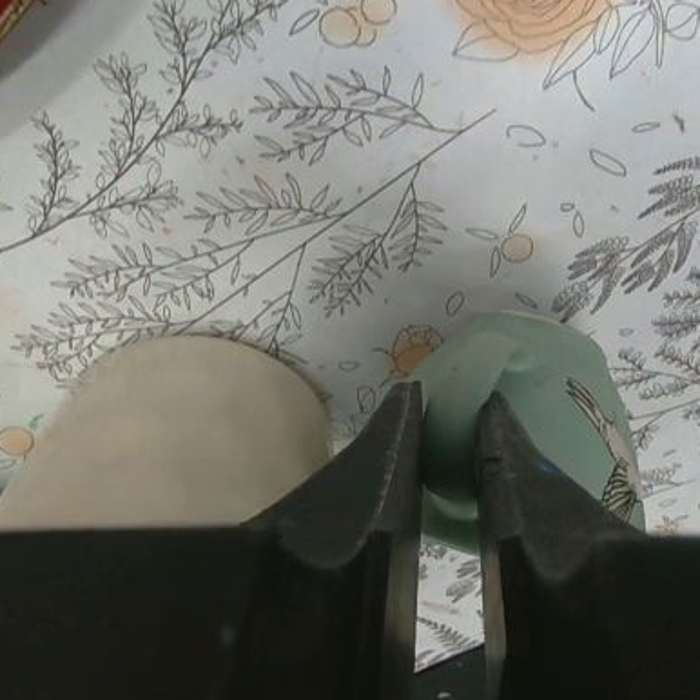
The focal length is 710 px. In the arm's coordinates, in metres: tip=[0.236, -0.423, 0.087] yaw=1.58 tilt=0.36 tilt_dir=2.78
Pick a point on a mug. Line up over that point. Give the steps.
Mug: at (550, 372)
Where the gripper would land: (450, 402)
Gap right in the picture ≈ 0.024 m
Gap up in the picture ≈ 0.000 m
Picture right, in the arm's axes = (cos(yaw), sin(yaw)) = (cos(1.58), sin(1.58)) = (-0.009, 1.000)
Picture up, in the arm's axes = (-sin(yaw), cos(yaw)) = (-1.000, -0.009)
Move = gap right × picture right + gap up × picture up = 0.024 × (-0.009, 1.000) + 0.000 × (-1.000, -0.009) = (0.000, 0.024) m
Target = tip + move = (0.236, -0.423) + (0.000, 0.024) = (0.236, -0.399) m
Distance to move = √(0.000² + 0.024²) = 0.024 m
Already lined up (within 0.02 m)? 0.024 ≥ 0.02, so no
